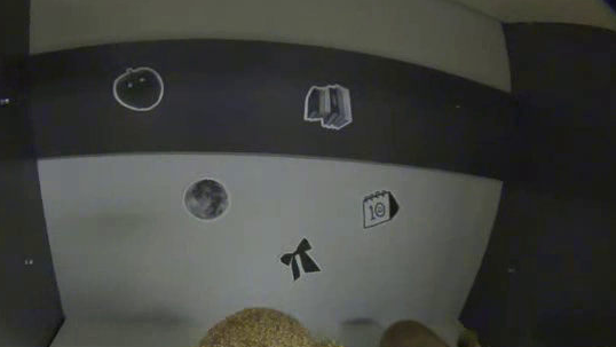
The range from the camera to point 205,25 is 11.5 in.
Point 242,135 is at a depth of 12.7 in.
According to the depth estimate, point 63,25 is 9.9 in from the camera.
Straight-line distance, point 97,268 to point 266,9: 13.1 in.
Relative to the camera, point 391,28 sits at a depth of 13.4 in.
